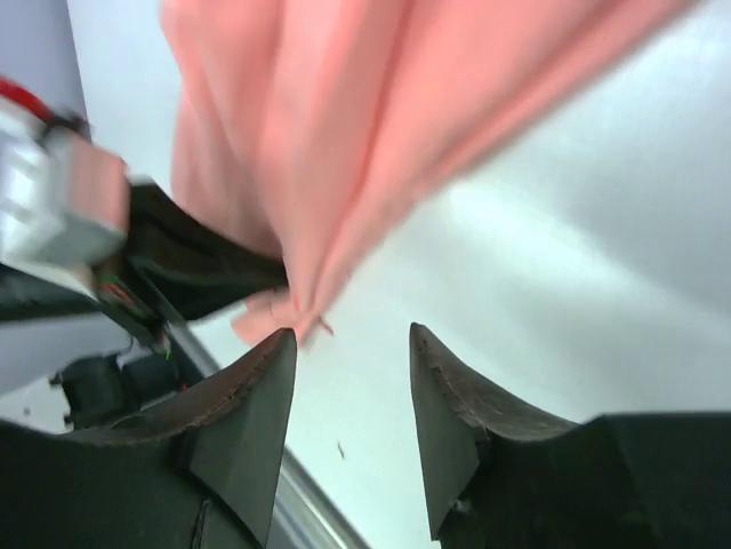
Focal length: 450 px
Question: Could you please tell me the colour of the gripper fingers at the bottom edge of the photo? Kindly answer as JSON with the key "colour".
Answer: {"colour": "black"}

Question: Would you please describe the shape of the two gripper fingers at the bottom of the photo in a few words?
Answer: Tapered, narrowing towards the tips

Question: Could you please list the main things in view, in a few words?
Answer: Cloth, table, gripper fingers, another robot arm

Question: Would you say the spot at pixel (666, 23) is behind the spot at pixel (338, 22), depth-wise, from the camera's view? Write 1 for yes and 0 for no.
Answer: 0

